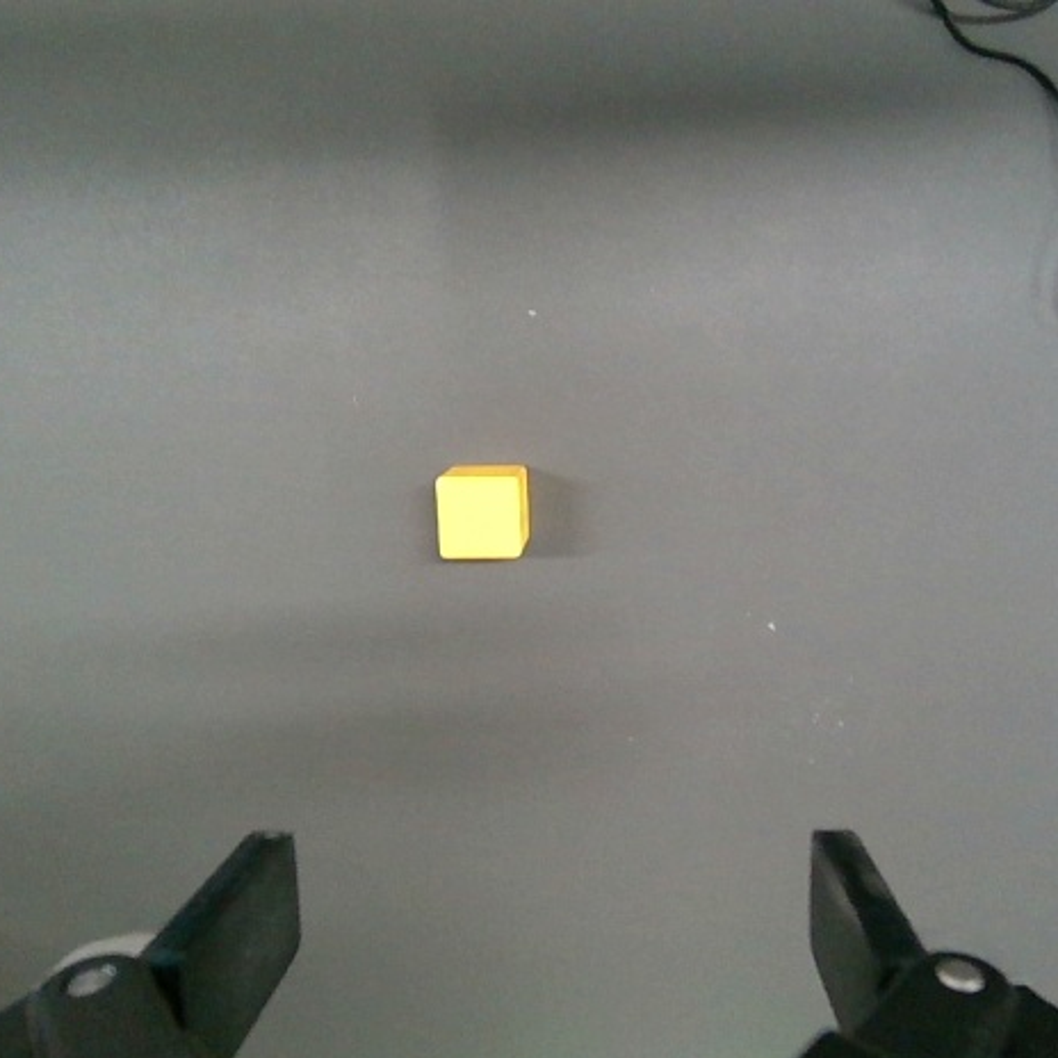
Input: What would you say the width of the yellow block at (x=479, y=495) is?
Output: The real-world width of the yellow block at (x=479, y=495) is close to 0.052 meters.
